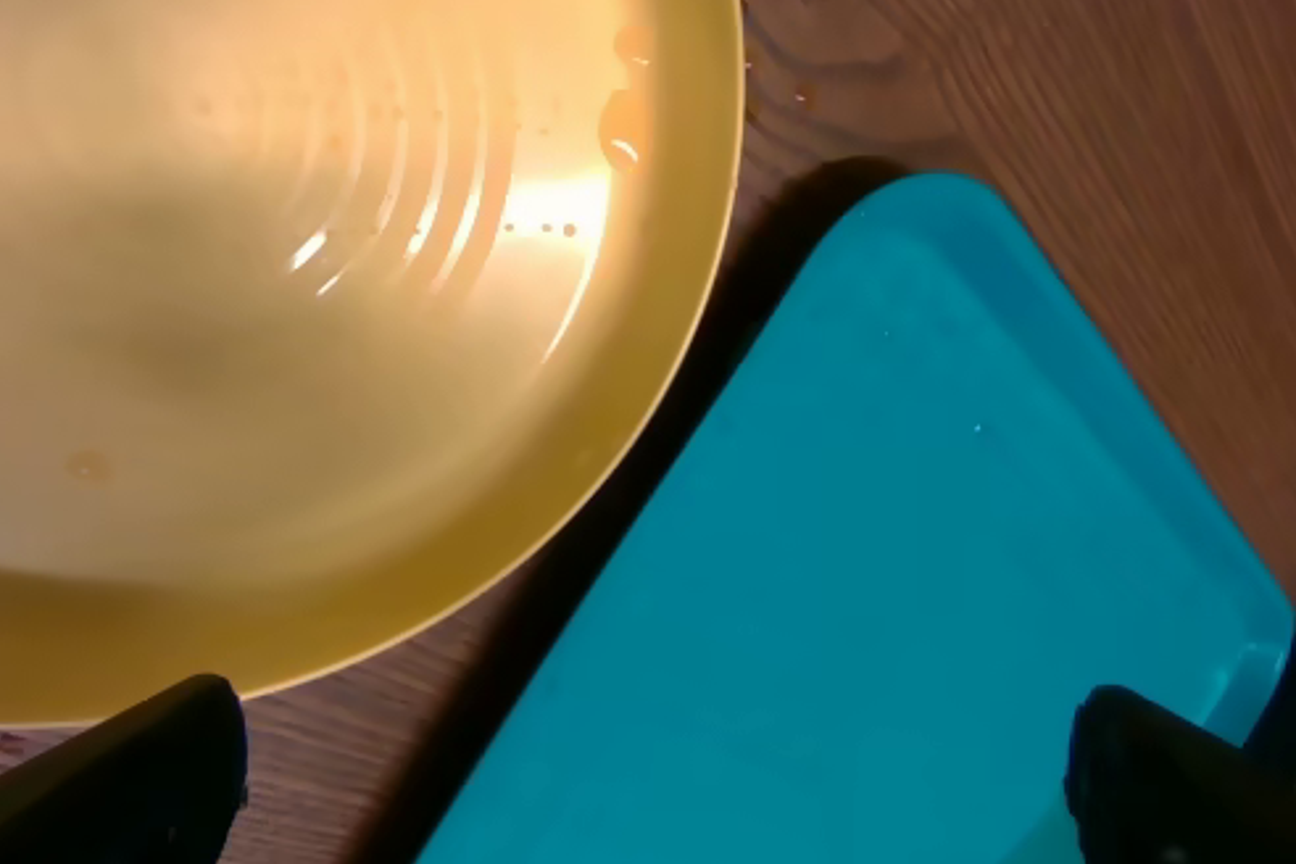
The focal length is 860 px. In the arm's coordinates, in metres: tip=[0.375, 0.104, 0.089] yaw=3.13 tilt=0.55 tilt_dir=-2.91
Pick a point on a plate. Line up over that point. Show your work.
Plate: pixel (206, 285)
Where the gripper would land: (420, 459)
Gap right in the image ≈ -0.032 m
Gap up in the image ≈ 0.036 m
Image right, in the arm's axes = (cos(yaw), sin(yaw)) = (cos(3.13), sin(3.13)) = (-1.000, 0.012)
Image up, in the arm's axes = (-sin(yaw), cos(yaw)) = (-0.012, -1.000)
Move = gap right × image right + gap up × image up = -0.032 × (-1.000, 0.012) + 0.036 × (-0.012, -1.000) = (0.032, -0.036) m
Target = tip + move = (0.375, 0.104) + (0.032, -0.036) = (0.407, 0.068) m
Distance to move = √(0.032² + (-0.036)²) = 0.048 m
Already lined up (within 0.02 m)? 0.048 ≥ 0.02, so no
